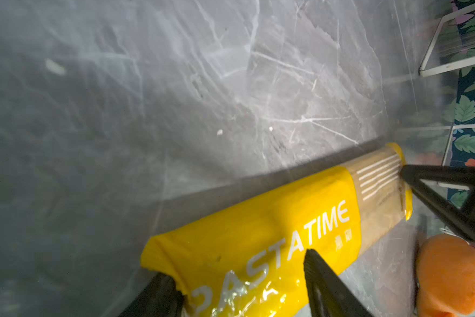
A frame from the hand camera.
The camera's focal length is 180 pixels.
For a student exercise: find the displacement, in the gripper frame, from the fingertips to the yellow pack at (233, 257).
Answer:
left by 7 millimetres, then up by 8 millimetres, then back by 4 millimetres
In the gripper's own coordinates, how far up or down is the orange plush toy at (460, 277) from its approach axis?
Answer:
down by 202 millimetres
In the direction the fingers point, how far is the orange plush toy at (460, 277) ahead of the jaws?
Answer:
~112 millimetres
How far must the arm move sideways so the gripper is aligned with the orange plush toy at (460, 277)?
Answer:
right by 340 millimetres
